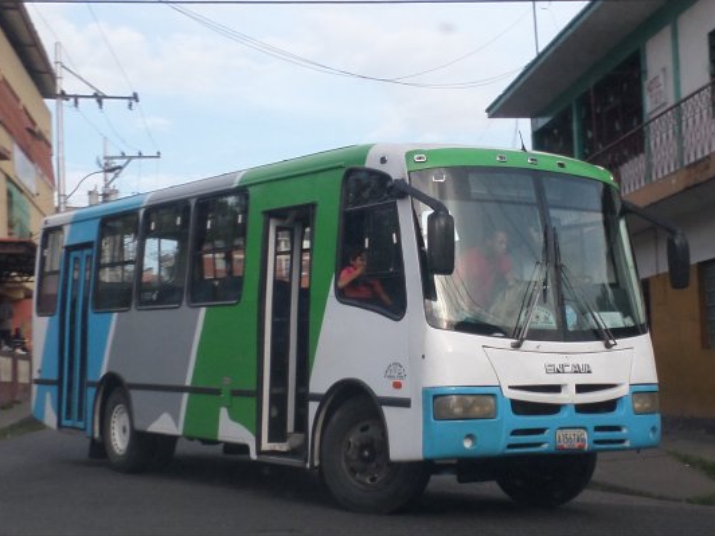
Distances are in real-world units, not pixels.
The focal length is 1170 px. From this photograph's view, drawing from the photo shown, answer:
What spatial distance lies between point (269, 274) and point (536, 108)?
1597cm

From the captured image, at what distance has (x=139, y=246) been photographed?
498 inches

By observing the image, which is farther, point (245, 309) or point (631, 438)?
point (245, 309)

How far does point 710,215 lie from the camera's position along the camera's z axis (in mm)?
17044

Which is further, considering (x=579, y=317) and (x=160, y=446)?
(x=160, y=446)

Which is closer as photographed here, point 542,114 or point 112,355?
point 112,355

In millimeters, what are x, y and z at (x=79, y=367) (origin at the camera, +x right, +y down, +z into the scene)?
(-3223, 1154, 13705)

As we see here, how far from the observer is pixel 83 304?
13.7 meters

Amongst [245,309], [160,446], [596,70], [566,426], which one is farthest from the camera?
[596,70]

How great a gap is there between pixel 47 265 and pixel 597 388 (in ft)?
27.4

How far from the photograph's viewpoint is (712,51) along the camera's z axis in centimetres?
1712

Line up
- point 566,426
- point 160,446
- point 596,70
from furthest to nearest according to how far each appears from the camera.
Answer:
point 596,70 > point 160,446 > point 566,426

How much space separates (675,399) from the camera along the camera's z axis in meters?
18.0

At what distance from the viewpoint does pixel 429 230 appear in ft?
26.3

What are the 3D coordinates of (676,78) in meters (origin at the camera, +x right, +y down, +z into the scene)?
(5.01, -2.98, 18.29)

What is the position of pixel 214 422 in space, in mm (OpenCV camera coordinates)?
(-1323, 1428, 10895)

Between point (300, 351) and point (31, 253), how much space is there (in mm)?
14421

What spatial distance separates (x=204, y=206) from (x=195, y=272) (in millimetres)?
651

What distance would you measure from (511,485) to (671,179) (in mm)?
7501

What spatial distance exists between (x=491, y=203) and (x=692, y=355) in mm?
9609

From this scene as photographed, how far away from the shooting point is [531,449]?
27.2 ft

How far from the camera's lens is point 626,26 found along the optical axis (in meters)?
19.7

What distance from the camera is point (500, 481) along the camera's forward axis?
32.8 feet
